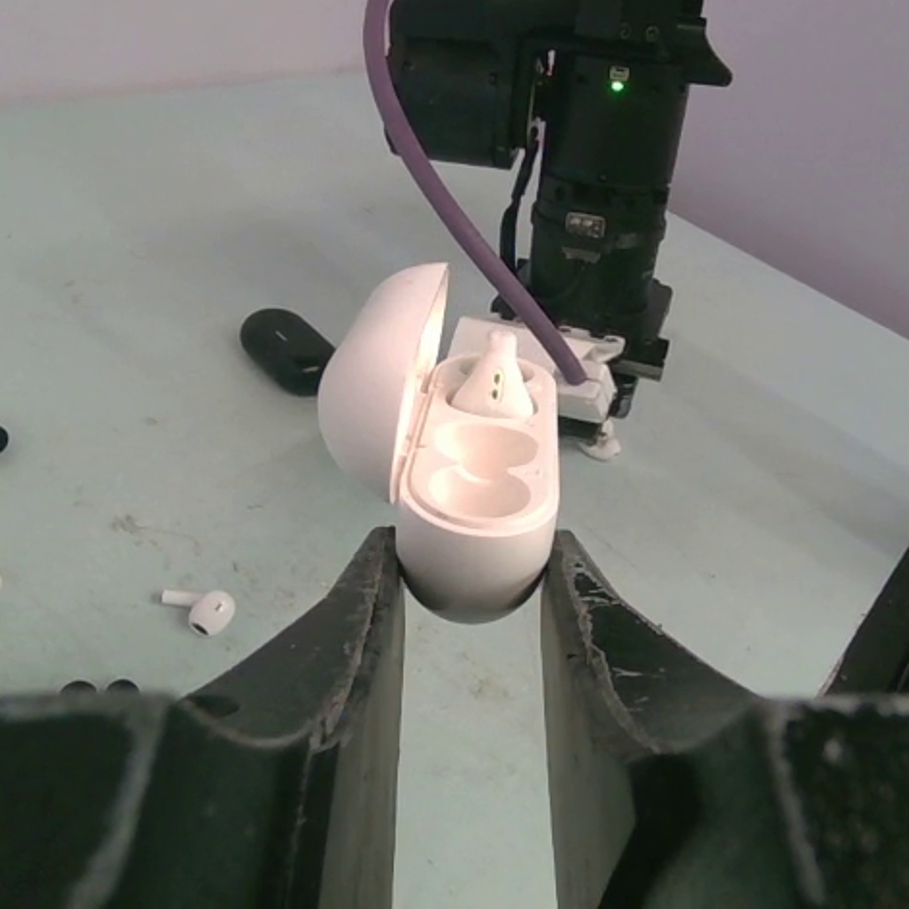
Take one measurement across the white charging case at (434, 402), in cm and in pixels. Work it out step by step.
Actual size ≈ 5.1 cm
Edges: (371, 295), (538, 580)
Apparent size = √((538 - 371)² + (580 - 295)²) = 330 px
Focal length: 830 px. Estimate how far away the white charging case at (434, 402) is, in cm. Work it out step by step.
Distance from the camera = focal length × actual size / apparent size = 830 × 5.1 / 330 = 12.8 cm
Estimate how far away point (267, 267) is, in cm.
55.1
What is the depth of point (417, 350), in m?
0.121
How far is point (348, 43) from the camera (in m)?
0.885
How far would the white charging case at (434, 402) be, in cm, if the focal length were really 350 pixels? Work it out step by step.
Distance from the camera = focal length × actual size / apparent size = 350 × 5.1 / 330 = 5.4 cm
